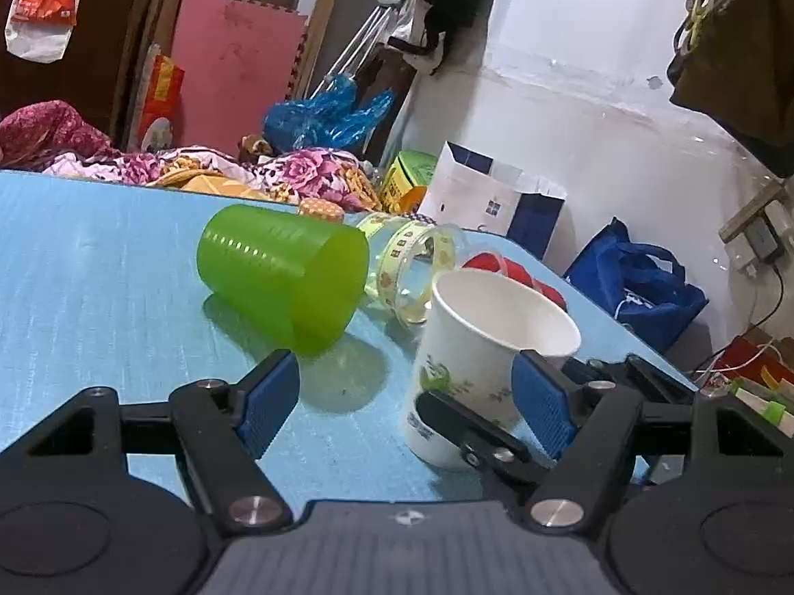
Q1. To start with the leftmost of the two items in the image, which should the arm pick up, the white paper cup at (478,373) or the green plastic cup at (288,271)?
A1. the green plastic cup

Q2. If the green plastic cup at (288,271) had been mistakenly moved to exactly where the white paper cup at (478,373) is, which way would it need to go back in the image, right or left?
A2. left

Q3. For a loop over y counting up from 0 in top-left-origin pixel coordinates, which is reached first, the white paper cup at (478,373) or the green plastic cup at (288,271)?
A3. the green plastic cup

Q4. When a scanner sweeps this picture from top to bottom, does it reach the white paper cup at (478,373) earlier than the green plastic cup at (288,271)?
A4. no

